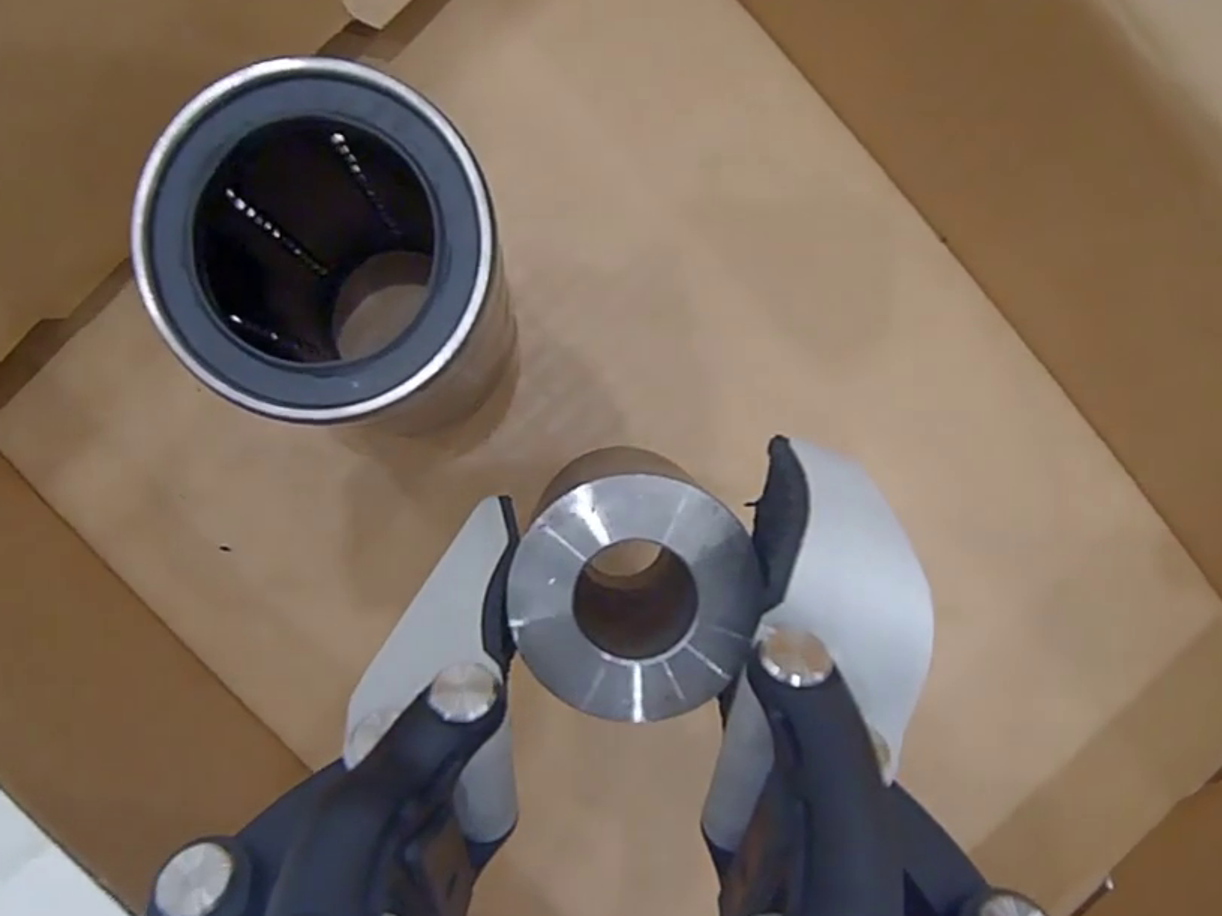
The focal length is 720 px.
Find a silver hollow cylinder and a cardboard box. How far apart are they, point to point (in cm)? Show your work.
Silver hollow cylinder: pixel (315, 236), depth ≈ 13.2 cm
Cardboard box: pixel (861, 120), depth ≈ 15.3 cm
Offset across the image ≈ 11.5 cm
Depth offset = 15.3 - 13.2 = 2.1 cm
Total distance = √(offset across the image² + depth offset²) = √(11.5² + 2.1²) = 11.7 cm
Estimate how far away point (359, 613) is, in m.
0.171
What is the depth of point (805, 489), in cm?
10.6
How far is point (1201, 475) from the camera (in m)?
0.148
